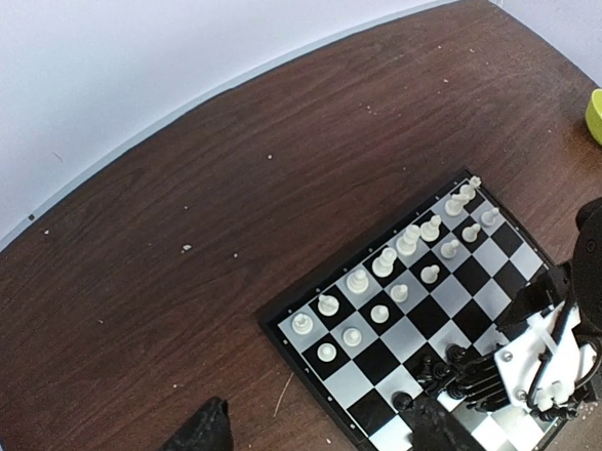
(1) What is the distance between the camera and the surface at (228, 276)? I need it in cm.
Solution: The depth is 34 cm.
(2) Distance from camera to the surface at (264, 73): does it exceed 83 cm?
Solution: No
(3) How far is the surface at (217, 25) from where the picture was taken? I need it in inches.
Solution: Roughly 15 in.
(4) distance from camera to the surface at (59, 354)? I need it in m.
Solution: It's roughly 0.30 m from the lens.
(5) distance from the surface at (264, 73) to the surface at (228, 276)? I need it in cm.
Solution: About 29 cm, straight-line.
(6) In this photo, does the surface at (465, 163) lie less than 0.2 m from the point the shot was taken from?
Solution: No
